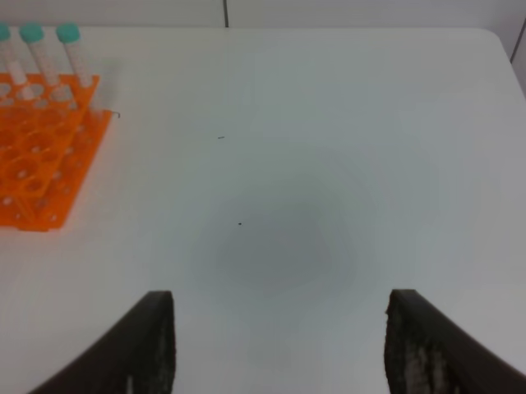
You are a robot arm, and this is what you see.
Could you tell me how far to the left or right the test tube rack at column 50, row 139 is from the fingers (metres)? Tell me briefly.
For the test tube rack at column 50, row 139: 0.187m left.
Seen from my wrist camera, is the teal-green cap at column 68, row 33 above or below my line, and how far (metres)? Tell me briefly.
I'd say 0.033m up.
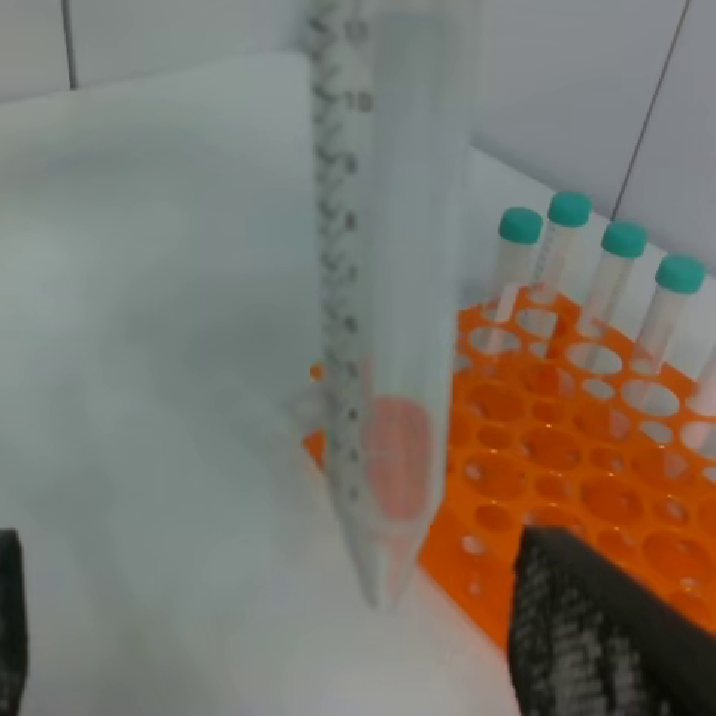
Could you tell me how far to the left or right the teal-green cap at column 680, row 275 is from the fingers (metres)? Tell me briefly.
For the teal-green cap at column 680, row 275: 0.212m right.
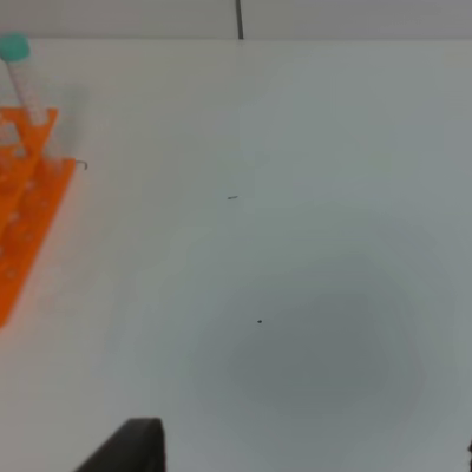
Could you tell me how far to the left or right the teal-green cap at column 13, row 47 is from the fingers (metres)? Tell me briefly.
For the teal-green cap at column 13, row 47: 0.174m left.
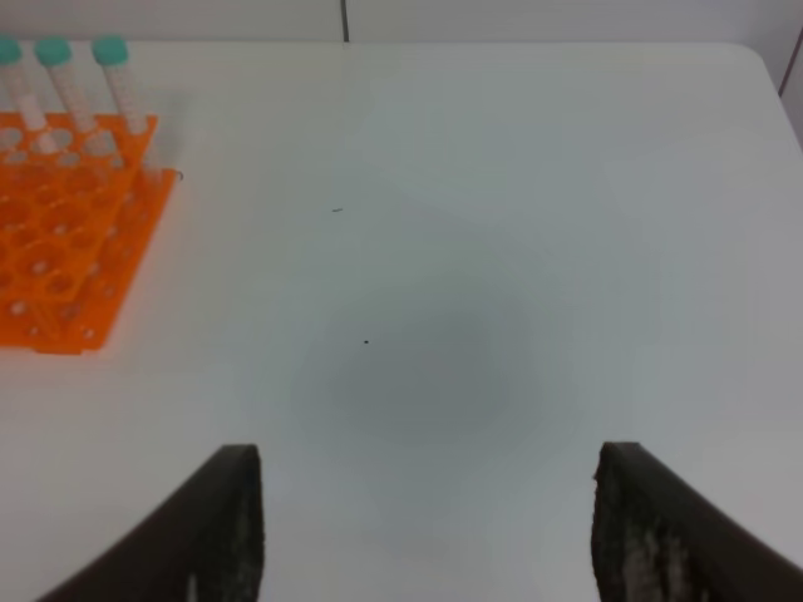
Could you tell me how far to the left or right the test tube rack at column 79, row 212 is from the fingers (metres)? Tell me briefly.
For the test tube rack at column 79, row 212: 0.185m left.
